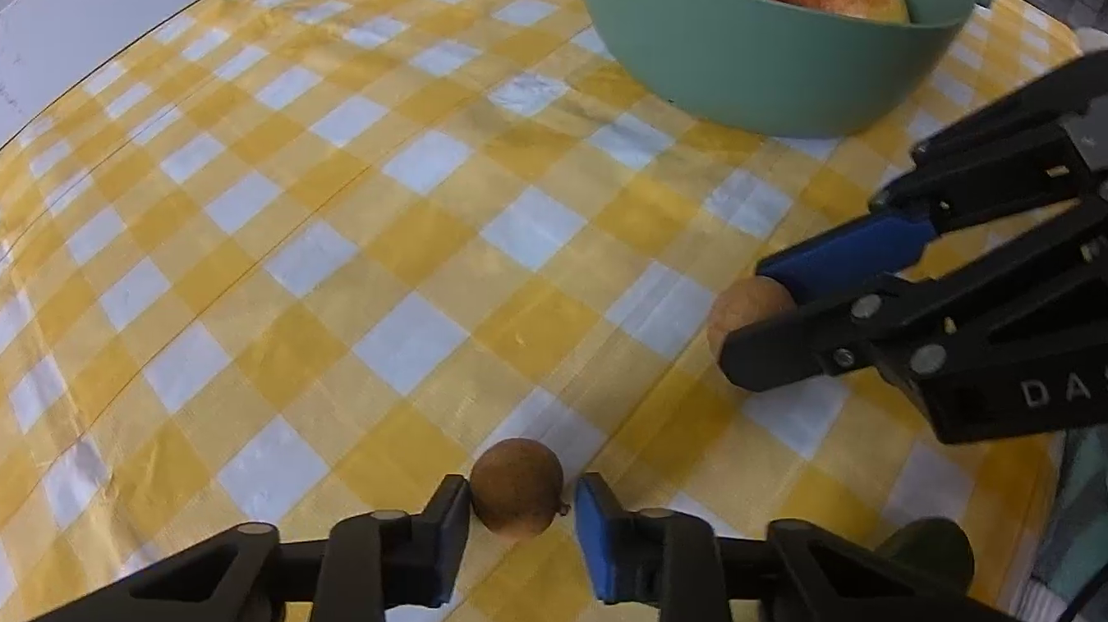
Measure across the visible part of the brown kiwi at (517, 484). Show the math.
Physical size ≈ 2.5 cm
Edges: (510, 438), (526, 536)
Size in the image = √((526 − 510)² + (536 − 438)²) = 99 px
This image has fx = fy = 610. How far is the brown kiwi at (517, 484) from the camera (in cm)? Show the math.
Distance from the camera = focal length × physical size ÷ size in the image = 610 × 2.5 ÷ 99 = 15.4 cm
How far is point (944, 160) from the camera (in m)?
0.133
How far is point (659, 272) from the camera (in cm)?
20.9
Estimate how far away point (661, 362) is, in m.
0.191
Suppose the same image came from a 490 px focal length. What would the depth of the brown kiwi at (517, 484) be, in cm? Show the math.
Distance from the camera = focal length × physical size ÷ size in the image = 490 × 2.5 ÷ 99 = 12.4 cm
